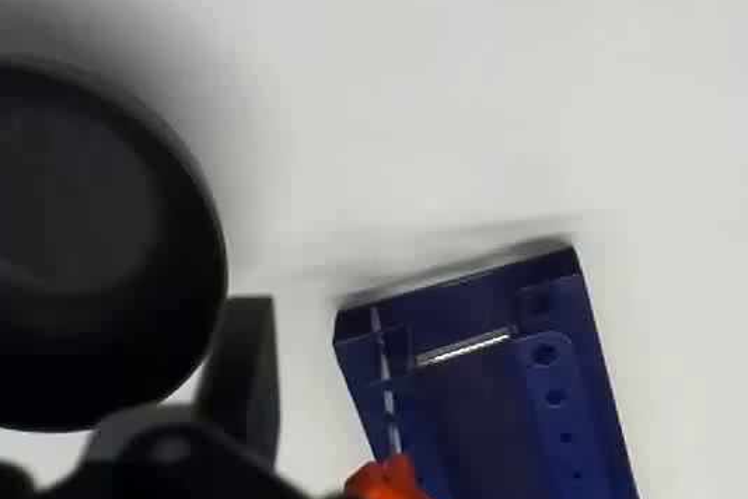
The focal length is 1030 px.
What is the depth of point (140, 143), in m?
0.50
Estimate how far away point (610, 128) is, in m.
0.51
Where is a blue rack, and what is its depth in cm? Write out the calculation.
Location: (474, 370)
Opposite edges: (378, 459), (614, 400)
Span in pixels = sqrt((614 - 378)^2 + (459 - 400)^2) = 243 px
True span ≈ 12.1 cm
Depth = focal length * true span / span in pixels = 1030 * 12.1 / 243 = 51.3 cm
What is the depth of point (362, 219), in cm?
52.7
